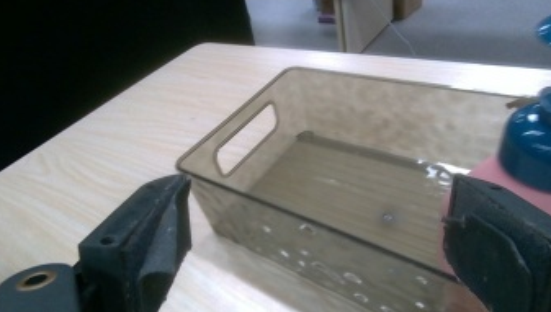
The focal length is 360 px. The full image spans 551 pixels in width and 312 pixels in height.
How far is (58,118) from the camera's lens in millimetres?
939

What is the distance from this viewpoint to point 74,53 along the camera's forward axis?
96.1 centimetres

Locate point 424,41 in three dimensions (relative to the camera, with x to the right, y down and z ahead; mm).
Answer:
(768, -589, 1830)

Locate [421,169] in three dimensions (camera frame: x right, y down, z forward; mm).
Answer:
(128, 12, 307)

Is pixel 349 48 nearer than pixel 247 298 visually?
No

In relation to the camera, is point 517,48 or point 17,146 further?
point 517,48

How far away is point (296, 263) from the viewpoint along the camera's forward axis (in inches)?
9.49

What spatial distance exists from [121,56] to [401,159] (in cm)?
101.6

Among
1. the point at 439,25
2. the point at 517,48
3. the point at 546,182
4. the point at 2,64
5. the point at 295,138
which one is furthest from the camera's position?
the point at 439,25

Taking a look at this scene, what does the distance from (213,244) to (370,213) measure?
0.431 feet

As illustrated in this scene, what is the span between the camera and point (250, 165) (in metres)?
0.329

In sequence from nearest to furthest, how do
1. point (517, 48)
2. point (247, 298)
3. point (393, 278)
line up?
point (393, 278), point (247, 298), point (517, 48)

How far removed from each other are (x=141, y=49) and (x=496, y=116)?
1.124 metres

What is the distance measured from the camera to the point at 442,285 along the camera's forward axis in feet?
0.519

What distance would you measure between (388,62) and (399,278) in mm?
358

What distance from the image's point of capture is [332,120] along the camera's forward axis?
0.351 metres

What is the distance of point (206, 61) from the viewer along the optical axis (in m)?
0.604

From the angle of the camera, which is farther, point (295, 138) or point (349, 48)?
point (349, 48)

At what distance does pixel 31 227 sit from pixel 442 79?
476 mm

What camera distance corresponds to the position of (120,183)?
391 millimetres

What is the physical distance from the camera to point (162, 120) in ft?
1.572

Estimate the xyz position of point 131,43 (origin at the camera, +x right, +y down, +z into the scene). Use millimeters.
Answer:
(-445, -349, 1123)

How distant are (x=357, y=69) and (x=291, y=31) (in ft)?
6.641
